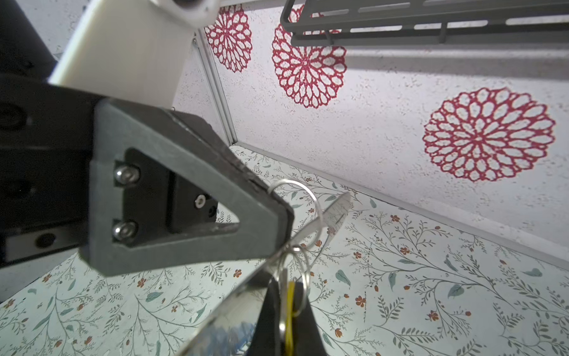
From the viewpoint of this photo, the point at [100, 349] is 37.4 cm away.
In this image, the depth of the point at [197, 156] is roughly 7.3 cm.
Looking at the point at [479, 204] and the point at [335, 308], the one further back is the point at [479, 204].
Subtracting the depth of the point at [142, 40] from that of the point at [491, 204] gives 32.0 cm.
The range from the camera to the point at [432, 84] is 37.3 cm.
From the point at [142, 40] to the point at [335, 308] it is 40.4 cm.
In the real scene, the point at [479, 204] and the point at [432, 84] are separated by 25.3 cm, point to point.
